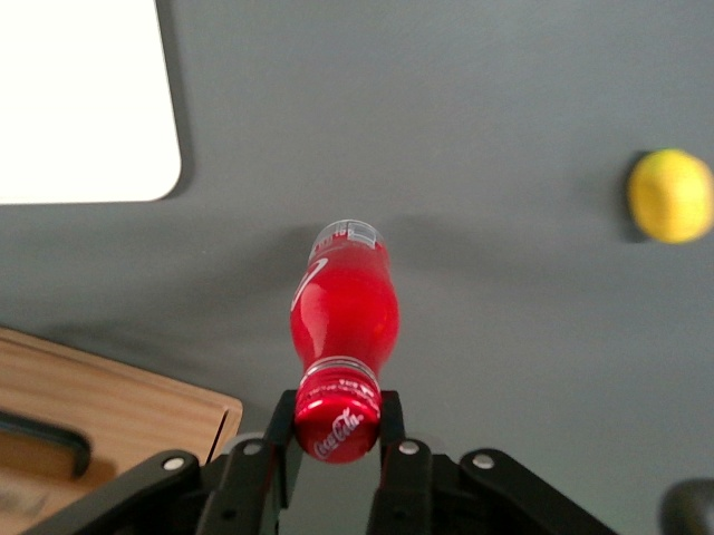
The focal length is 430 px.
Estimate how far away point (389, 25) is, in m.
0.33
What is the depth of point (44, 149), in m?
0.34
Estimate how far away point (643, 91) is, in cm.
36.0
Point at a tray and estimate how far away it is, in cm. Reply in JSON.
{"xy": [84, 100], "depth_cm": 33.1}
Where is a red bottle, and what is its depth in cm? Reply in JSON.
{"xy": [344, 304], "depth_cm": 17.6}
